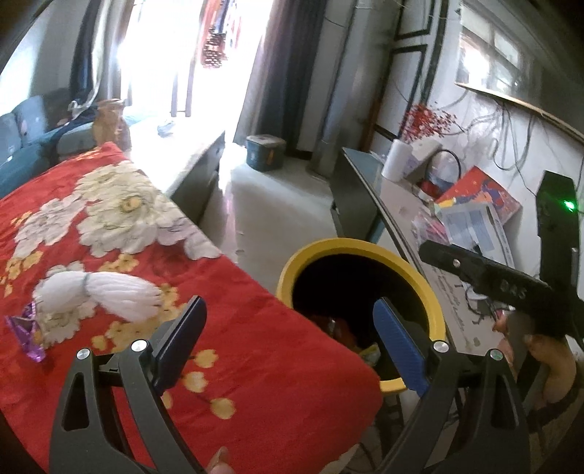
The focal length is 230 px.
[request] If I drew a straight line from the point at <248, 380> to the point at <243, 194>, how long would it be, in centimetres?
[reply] around 140.5 cm
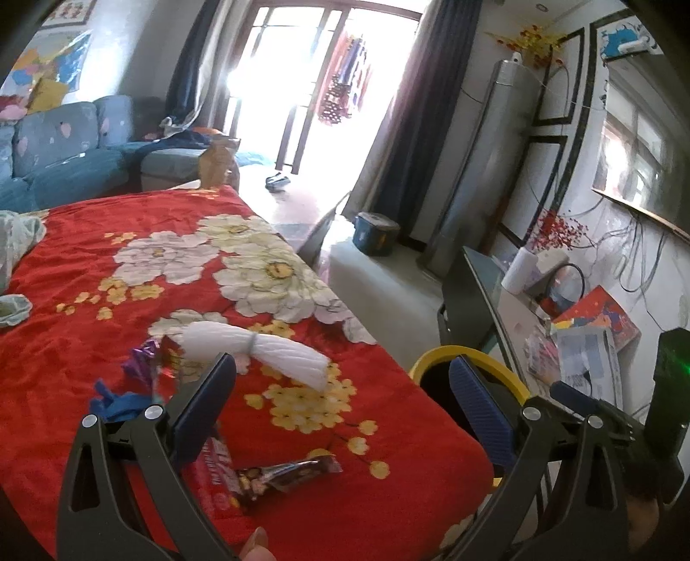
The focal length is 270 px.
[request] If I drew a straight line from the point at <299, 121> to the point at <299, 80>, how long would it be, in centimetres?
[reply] around 42.7 cm
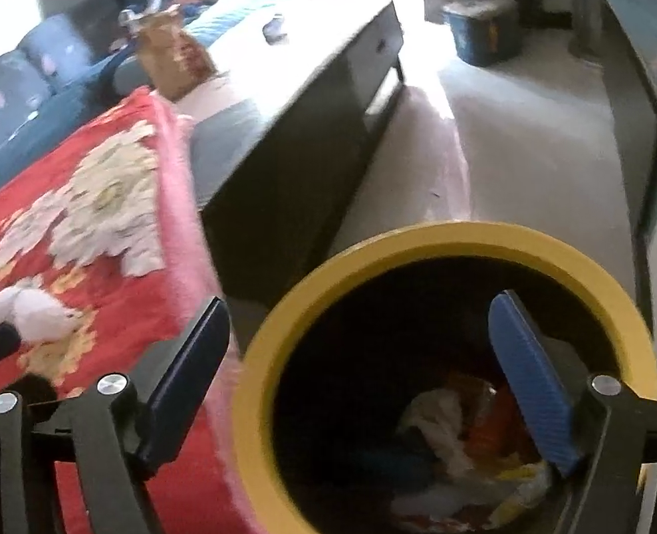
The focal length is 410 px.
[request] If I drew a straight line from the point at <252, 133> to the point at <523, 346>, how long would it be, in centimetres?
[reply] around 72.5 cm
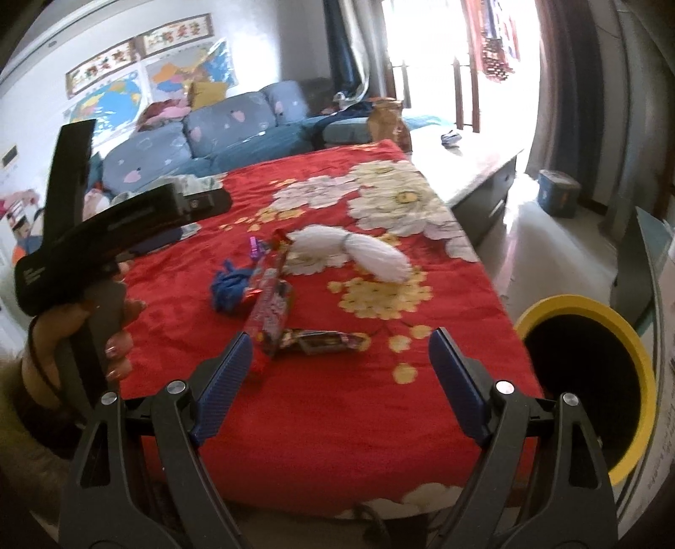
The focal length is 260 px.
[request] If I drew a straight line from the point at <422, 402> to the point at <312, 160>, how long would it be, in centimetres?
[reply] around 63.2 cm
